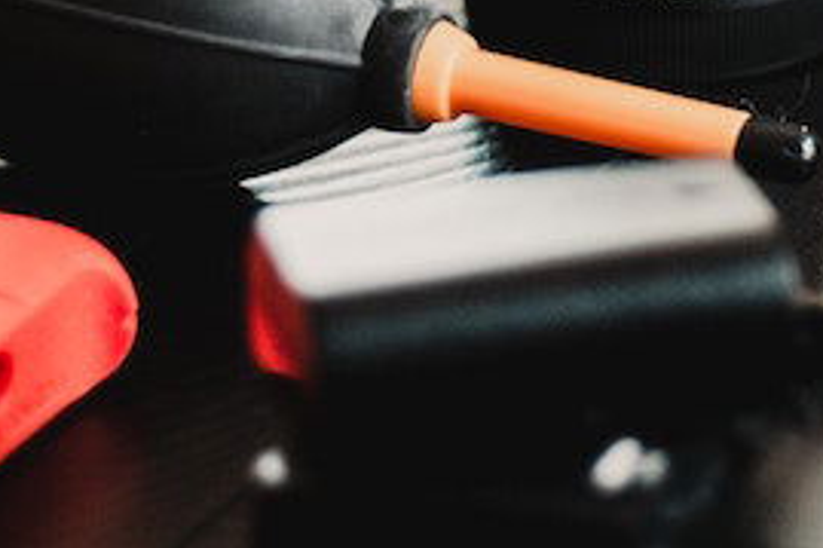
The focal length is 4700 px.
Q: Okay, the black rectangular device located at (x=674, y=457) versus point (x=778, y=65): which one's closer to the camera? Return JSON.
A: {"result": "black rectangular device located at (x=674, y=457)"}
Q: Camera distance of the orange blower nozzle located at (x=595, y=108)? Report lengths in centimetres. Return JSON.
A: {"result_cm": 64.4}
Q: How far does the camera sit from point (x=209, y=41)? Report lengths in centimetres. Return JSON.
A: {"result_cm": 63.5}
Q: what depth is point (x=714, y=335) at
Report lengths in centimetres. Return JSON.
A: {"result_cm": 55.6}
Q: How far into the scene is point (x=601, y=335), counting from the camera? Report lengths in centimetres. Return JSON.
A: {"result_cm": 55.1}
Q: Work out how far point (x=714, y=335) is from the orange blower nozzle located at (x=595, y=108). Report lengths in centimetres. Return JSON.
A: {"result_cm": 9.2}
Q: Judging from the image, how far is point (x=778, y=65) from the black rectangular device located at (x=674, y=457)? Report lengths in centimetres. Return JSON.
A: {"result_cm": 15.6}
